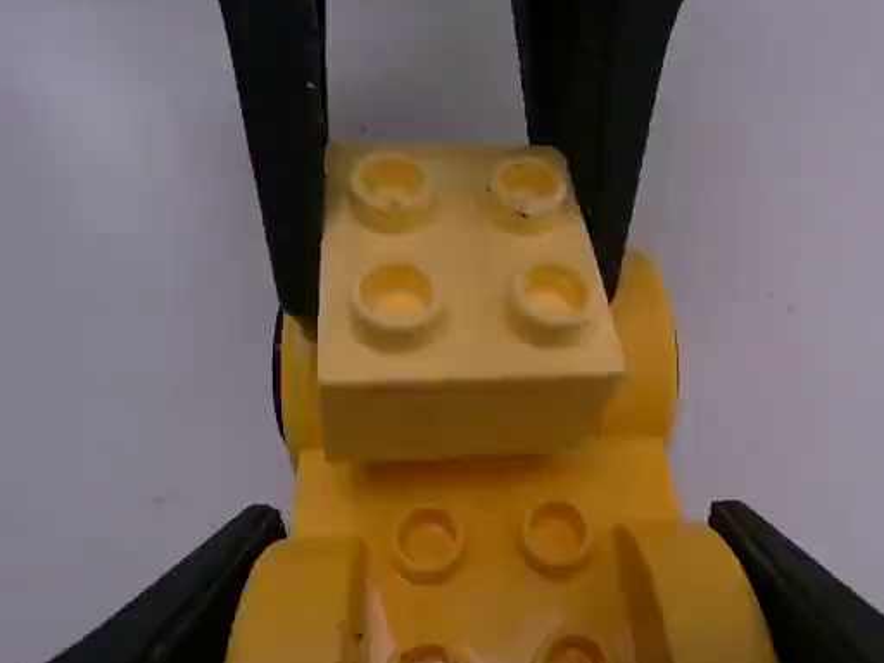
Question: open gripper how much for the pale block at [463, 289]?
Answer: ~0.033 metres

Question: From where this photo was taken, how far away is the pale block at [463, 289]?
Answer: ~0.078 metres

